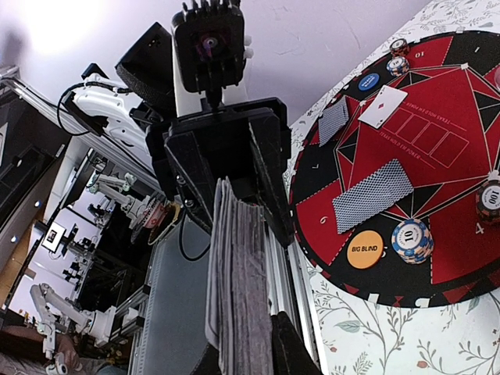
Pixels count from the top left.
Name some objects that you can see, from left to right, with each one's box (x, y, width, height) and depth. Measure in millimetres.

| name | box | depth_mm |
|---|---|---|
| round red poker mat | [290, 31, 210, 276] | 276 |
| playing card | [319, 97, 30, 50] | 484 |
| yellow big blind button | [348, 230, 36, 40] | 289 |
| playing card | [359, 85, 49, 44] | 396 |
| poker chip stack | [387, 56, 23, 21] | 387 |
| poker chip stack | [390, 38, 20, 20] | 408 |
| poker chip stack | [391, 219, 43, 45] | 226 |

